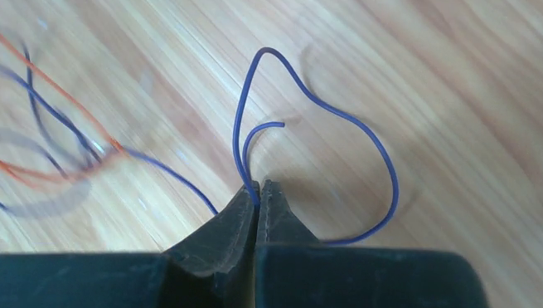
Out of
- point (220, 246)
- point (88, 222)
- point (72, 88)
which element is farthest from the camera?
point (88, 222)

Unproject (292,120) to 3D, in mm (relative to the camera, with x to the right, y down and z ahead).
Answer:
(8, -13, 142)

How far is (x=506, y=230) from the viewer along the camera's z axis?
0.120m

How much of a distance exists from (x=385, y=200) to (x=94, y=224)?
16.6cm

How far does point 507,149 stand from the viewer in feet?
0.374

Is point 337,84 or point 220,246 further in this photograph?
point 337,84

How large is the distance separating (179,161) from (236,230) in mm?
87

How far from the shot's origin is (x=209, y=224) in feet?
0.318

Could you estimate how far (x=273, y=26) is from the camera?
5.30 inches

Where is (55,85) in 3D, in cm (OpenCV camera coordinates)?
(-11.7, -3.7, 19.1)

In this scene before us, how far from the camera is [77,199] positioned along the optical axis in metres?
0.208

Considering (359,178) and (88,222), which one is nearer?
(359,178)

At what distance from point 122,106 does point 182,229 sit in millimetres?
68

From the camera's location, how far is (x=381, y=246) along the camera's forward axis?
140 mm

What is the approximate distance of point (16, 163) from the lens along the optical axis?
224 millimetres

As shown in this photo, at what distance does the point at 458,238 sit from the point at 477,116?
0.044m

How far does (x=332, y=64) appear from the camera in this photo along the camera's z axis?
0.130m
